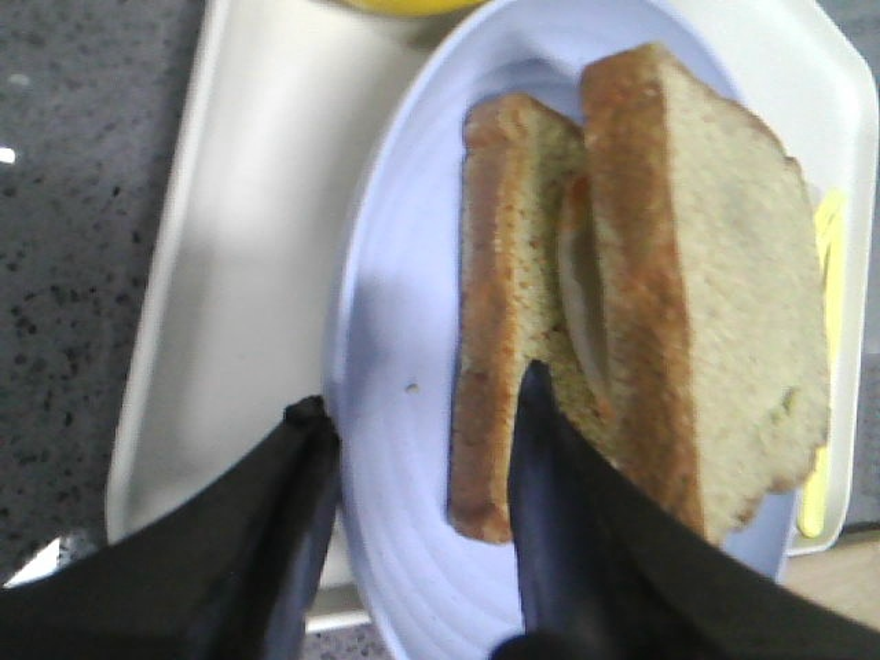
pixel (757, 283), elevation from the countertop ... 5.9 centimetres.
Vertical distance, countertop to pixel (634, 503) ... 10.3 centimetres.
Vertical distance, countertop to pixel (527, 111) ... 2.6 centimetres.
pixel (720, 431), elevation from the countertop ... 7.0 centimetres.
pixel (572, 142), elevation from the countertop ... 2.7 centimetres.
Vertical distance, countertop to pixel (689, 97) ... 6.0 centimetres.
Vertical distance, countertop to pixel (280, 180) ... 0.0 centimetres.
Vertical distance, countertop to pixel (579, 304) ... 3.8 centimetres.
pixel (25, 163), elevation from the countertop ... 0.0 centimetres.
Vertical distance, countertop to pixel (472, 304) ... 1.9 centimetres.
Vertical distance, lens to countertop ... 15.5 centimetres.
